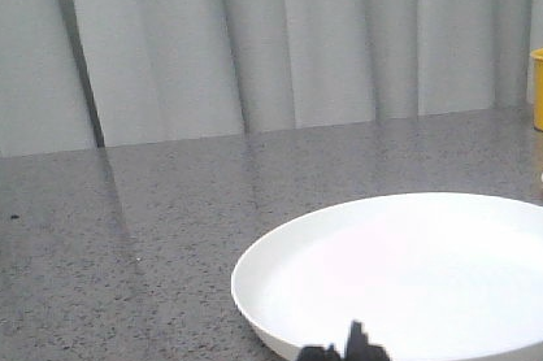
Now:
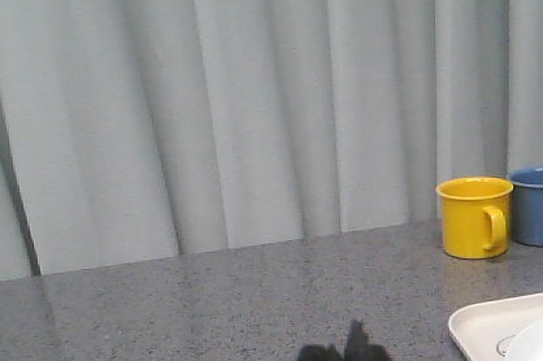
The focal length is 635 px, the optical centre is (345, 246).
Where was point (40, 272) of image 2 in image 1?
[104, 144]
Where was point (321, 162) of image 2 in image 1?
[399, 35]
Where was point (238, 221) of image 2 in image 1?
[307, 98]
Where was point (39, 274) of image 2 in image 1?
[103, 146]
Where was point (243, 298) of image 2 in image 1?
[310, 165]
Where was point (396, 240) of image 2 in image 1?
[480, 121]
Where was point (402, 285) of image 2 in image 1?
[486, 154]
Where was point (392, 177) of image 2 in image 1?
[478, 53]
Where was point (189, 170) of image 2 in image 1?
[256, 40]
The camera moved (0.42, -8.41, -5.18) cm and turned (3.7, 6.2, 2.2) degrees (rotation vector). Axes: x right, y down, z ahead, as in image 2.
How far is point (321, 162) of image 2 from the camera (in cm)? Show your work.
In image 1: (399, 35)
Lens distortion: small
Corrected for the turn = (399, 35) rotated by (-3.7, -6.2, -2.2) degrees = (323, 80)
Disparity in y = 80 - 162 = -82 px
Pixels from centre = 80 - 246 = -166 px
Depth = (focal length * move down - pixels from centre * move ahead) / disparity = (635 * (-8.41) - (-166) * (-5.18)) / (-82) = (-5340.35 - 859.88) / (-82) = -6200.23 / (-82) = 75.6 cm
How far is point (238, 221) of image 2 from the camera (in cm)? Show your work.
In image 1: (307, 98)
Lens distortion: small
Corrected for the turn = (307, 98) rotated by (-3.7, -6.2, -2.2) degrees = (233, 142)
Disparity in y = 142 - 221 = -79 px
Pixels from centre = 142 - 246 = -104 px
Depth = (focal length * move down - pixels from centre * move ahead) / disparity = (635 * (-8.41) - (-104) * (-5.18)) / (-79) = (-5340.35 - 538.72) / (-79) = -5879.07 / (-79) = 74.4 cm
